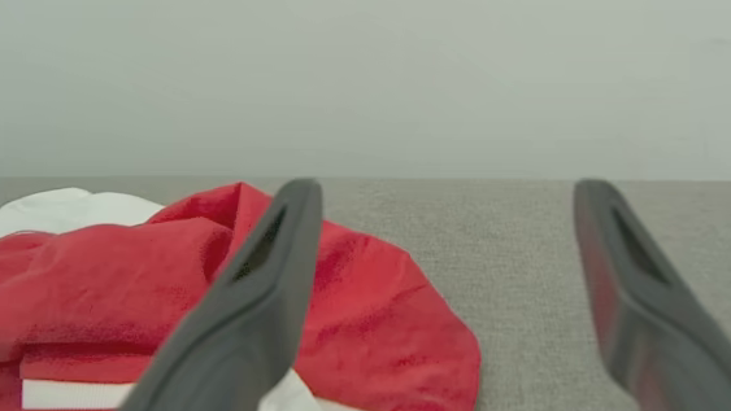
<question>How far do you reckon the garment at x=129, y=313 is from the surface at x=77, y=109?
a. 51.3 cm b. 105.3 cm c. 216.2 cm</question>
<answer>a.</answer>
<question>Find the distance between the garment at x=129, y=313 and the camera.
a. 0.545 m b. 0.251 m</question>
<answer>b.</answer>
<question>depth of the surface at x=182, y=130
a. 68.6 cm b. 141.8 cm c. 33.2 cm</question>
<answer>a.</answer>
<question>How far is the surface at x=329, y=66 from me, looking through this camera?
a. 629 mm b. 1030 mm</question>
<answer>a.</answer>
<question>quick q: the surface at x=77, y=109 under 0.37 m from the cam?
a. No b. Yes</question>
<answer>a.</answer>
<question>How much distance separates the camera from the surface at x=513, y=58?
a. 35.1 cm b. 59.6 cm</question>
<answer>b.</answer>
